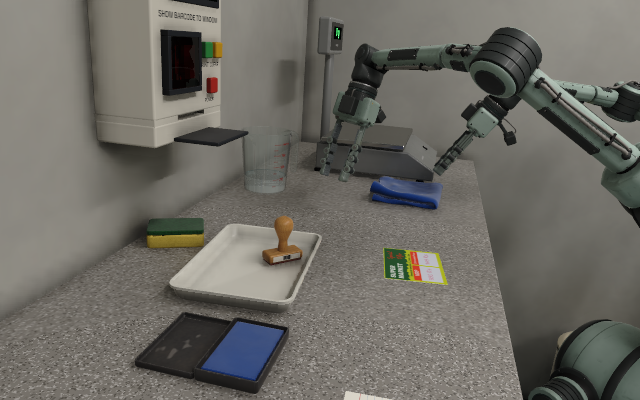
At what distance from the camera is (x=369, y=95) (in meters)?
1.03

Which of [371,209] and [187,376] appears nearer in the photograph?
[187,376]

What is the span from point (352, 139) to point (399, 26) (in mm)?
538

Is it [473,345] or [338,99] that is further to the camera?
[338,99]

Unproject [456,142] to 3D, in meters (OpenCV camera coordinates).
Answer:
(0.330, -0.139, 1.199)

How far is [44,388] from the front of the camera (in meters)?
0.50

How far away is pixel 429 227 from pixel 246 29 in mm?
658

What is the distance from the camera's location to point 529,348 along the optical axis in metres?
1.85

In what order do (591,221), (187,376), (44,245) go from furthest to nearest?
(591,221), (44,245), (187,376)

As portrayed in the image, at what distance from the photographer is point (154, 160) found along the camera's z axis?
90.0 cm

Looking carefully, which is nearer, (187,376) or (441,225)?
(187,376)

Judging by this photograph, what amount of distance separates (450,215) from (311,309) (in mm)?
540

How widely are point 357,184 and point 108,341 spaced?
833mm

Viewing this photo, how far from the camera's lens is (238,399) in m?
0.51

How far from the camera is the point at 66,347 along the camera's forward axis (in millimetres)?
569

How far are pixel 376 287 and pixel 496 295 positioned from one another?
0.605 feet

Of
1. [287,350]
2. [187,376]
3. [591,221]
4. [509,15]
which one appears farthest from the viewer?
[591,221]

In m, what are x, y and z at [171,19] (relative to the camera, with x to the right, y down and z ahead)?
(-0.213, -0.259, 0.711)

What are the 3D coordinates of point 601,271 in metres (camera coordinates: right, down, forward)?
(0.973, 0.247, 1.712)

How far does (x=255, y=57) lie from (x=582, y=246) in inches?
49.77

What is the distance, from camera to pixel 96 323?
2.031ft

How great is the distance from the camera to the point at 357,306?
0.70 metres

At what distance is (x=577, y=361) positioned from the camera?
1060mm
